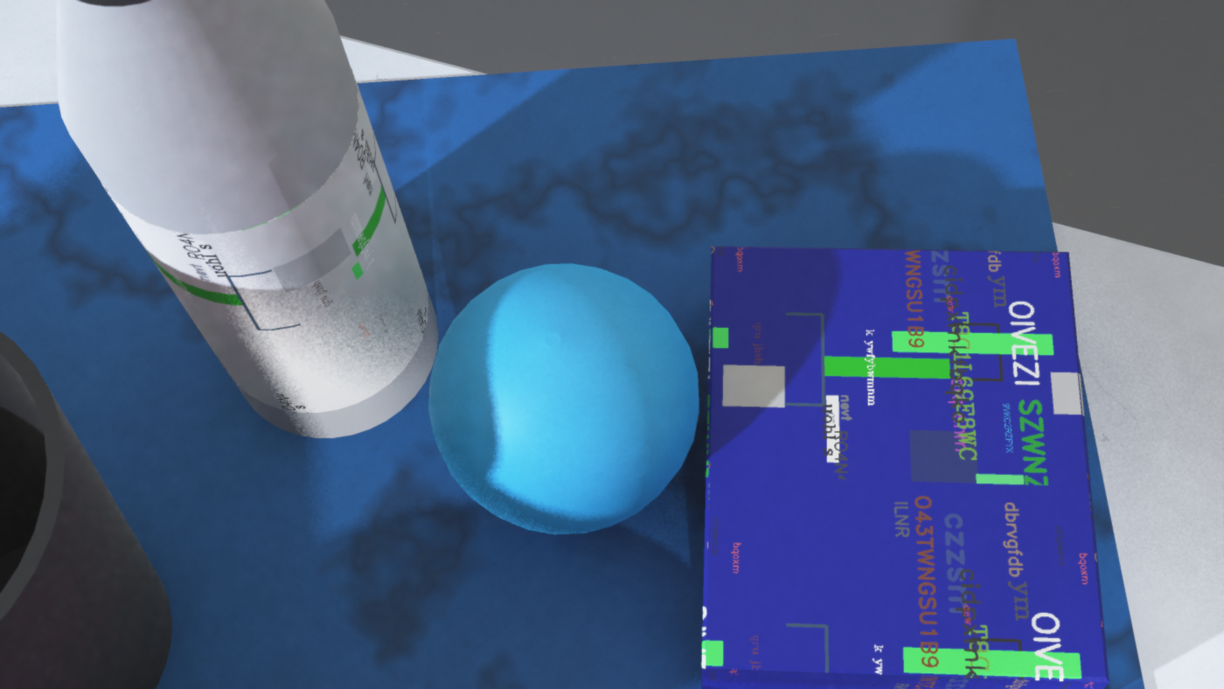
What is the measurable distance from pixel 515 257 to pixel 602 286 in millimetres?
67

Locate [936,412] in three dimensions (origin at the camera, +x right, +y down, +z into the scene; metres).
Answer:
(0.067, 0.014, 0.315)

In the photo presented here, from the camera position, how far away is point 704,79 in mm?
387

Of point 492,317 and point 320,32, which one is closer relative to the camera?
point 320,32

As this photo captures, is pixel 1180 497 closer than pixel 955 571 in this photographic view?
No

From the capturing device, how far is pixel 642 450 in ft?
0.977

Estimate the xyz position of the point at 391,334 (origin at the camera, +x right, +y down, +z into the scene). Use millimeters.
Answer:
(-47, -2, 324)

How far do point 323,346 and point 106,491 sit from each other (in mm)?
51

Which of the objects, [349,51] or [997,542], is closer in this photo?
[997,542]

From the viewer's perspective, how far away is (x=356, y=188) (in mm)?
280

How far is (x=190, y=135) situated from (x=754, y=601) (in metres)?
0.139

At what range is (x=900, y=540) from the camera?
30.4 cm

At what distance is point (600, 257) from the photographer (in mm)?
366

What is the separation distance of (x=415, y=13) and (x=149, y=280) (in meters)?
1.122

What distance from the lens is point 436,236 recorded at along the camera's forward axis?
37.1 cm

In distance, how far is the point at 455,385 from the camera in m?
0.300

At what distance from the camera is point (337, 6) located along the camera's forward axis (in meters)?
1.457

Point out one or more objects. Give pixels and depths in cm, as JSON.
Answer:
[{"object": "box", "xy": [897, 473], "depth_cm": 31.0}]
